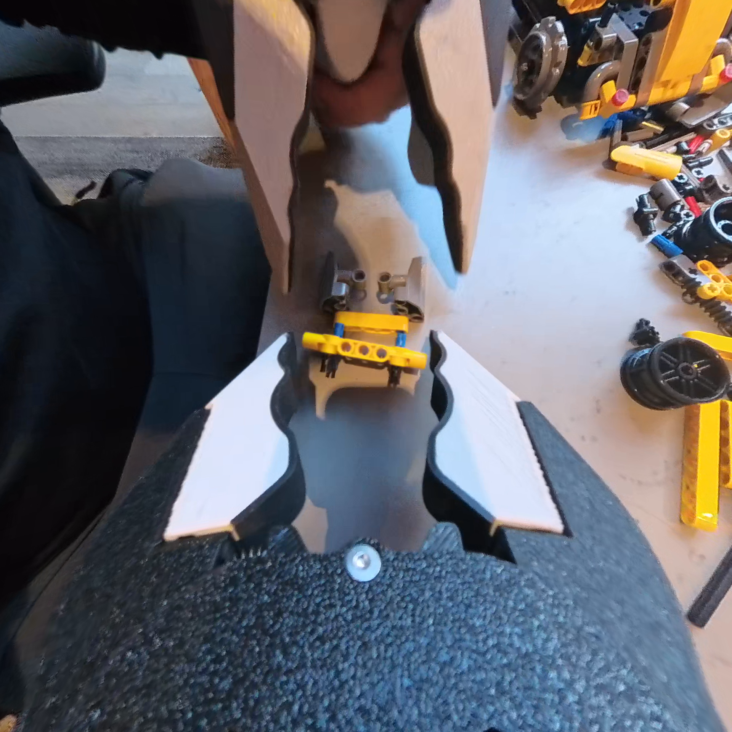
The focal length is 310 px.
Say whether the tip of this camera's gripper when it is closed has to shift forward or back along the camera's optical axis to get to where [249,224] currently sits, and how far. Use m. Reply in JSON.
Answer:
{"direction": "forward", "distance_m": 0.152}

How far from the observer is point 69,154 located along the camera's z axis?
1.152m

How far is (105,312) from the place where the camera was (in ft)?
0.735

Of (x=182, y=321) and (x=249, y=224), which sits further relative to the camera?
(x=249, y=224)

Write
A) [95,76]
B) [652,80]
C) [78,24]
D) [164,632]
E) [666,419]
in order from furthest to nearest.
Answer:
[95,76] → [78,24] → [652,80] → [666,419] → [164,632]

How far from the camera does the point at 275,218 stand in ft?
0.394

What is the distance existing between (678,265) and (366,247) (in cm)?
16.6

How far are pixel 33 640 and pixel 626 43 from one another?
0.512m

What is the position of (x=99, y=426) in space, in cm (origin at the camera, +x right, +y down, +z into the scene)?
(-18.2, 4.1, 21.0)

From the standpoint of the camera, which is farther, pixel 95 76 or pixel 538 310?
pixel 95 76

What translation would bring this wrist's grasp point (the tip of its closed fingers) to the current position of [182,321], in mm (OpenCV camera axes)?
(-165, -26, 123)

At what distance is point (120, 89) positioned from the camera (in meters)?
1.252

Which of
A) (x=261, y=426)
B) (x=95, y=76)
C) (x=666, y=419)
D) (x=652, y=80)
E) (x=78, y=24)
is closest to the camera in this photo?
(x=261, y=426)

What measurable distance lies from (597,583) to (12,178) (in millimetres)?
329

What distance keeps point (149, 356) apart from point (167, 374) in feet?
0.067

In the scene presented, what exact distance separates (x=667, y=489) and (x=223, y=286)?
33.5 cm

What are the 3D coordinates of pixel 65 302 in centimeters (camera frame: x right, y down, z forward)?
(-19.1, -4.0, 19.6)

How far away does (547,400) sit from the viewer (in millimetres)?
152

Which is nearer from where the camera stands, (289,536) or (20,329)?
(289,536)

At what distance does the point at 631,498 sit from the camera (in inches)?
5.42

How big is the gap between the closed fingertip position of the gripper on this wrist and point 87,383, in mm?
192

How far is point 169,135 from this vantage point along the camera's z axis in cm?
116.5

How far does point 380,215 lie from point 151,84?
174.5cm

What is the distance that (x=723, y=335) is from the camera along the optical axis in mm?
157

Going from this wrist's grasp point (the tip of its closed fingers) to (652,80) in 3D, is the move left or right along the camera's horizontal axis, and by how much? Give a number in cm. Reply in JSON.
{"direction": "right", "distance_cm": 15.9}

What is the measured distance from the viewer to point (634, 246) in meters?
0.175

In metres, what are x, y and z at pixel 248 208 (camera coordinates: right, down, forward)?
(-0.118, -0.159, 0.310)
